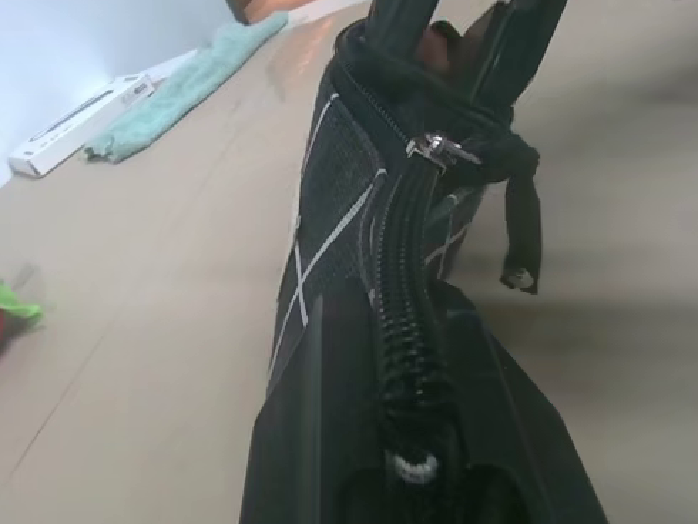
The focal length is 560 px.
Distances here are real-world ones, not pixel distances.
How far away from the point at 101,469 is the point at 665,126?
0.278 m

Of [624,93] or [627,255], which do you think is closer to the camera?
[627,255]

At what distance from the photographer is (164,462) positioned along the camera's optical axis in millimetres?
218

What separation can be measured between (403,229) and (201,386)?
186 mm

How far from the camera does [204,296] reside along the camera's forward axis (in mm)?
296

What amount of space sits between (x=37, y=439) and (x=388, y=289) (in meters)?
0.259

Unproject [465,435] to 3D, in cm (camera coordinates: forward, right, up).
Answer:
(6.1, 1.2, -1.9)

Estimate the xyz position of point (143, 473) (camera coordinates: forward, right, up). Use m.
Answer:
(0.218, -0.081, -0.084)

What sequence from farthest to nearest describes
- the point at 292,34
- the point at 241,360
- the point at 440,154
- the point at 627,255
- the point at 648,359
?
the point at 292,34 > the point at 241,360 > the point at 627,255 > the point at 648,359 > the point at 440,154

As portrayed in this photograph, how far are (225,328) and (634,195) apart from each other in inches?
7.24

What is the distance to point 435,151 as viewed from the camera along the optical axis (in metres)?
0.101

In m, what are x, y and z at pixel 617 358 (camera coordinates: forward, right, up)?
(0.171, 0.081, -0.029)

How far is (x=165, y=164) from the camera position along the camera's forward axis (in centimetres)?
48.0

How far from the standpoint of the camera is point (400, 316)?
0.071m

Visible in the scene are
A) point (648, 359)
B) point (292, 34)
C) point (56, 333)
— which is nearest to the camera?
point (648, 359)

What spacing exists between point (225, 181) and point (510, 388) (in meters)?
0.352

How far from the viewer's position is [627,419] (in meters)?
0.156

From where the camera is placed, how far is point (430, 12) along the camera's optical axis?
13.8cm

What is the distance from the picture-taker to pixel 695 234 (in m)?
0.194

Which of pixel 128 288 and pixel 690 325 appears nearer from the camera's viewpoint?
pixel 690 325

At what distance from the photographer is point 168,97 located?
1.916ft

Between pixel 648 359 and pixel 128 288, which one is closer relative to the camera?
pixel 648 359
